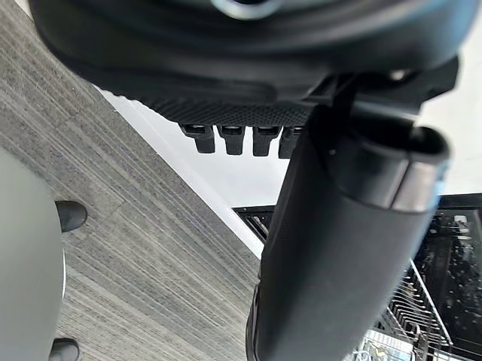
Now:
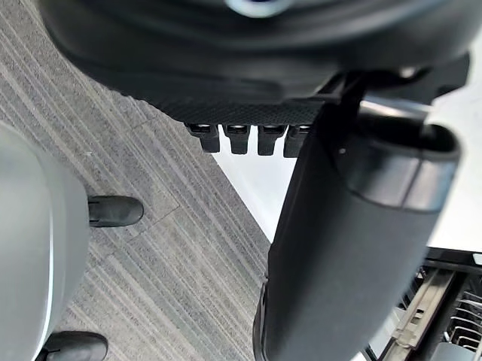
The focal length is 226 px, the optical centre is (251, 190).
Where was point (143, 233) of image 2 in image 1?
[91, 234]
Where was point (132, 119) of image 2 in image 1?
[53, 116]
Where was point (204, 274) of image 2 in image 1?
[164, 261]
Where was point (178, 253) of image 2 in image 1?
[132, 246]
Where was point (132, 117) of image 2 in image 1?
[53, 115]
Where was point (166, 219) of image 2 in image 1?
[113, 217]
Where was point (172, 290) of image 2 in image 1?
[134, 282]
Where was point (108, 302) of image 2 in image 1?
[69, 308]
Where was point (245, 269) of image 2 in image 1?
[202, 248]
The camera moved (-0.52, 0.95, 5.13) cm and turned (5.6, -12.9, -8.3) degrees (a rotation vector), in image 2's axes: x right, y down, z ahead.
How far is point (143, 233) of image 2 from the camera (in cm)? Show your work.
Same point in image 1: (91, 234)
Lens distortion: small
Without the rotation = (91, 234) rotated by (-5.6, 12.9, 8.3) degrees = (150, 233)
Disparity in x = 150 − 143 = 7 px, too small to triangulate
Estimated depth ≈ 54.8 cm
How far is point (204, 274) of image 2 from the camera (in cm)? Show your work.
Same point in image 1: (164, 261)
Lens distortion: small
Without the rotation = (164, 261) rotated by (-5.6, 12.9, 8.3) degrees = (206, 271)
Disparity in y = 271 − 274 = -3 px, too small to triangulate
Estimated depth ≈ 60.4 cm
